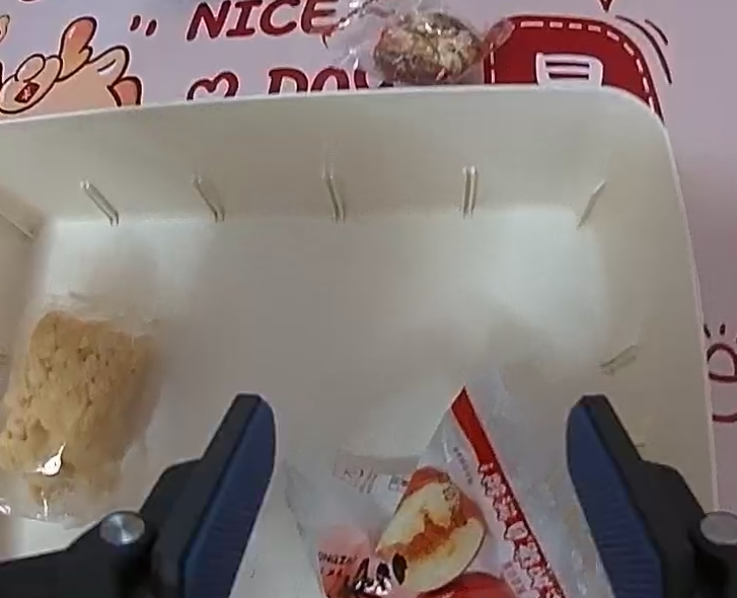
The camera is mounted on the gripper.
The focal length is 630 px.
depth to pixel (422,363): 264 mm
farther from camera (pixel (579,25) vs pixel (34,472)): pixel (579,25)
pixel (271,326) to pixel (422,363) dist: 69 mm
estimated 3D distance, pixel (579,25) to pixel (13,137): 299 mm
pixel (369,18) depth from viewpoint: 326 mm
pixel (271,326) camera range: 276 mm
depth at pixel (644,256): 214 mm
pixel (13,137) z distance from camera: 234 mm
